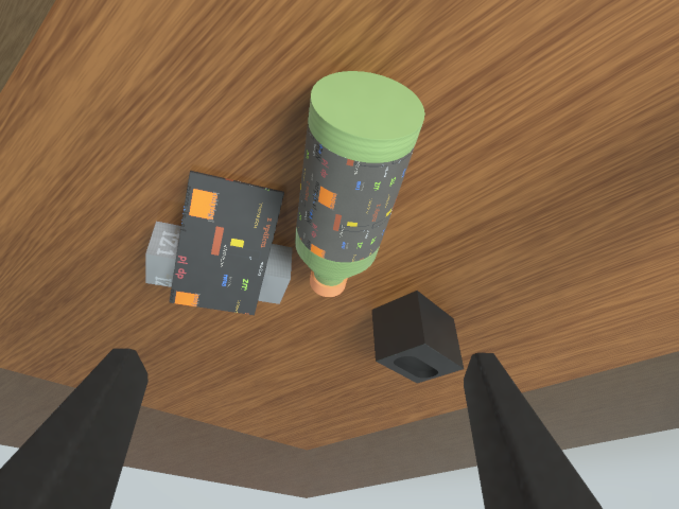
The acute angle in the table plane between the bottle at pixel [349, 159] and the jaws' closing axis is 82 degrees.
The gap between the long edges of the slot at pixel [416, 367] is 25 millimeters.
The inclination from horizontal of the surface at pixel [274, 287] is 0 degrees.
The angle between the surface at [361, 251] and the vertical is 66 degrees.
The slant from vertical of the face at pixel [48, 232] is 90 degrees.
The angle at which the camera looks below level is 38 degrees.
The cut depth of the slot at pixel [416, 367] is 7 millimeters.
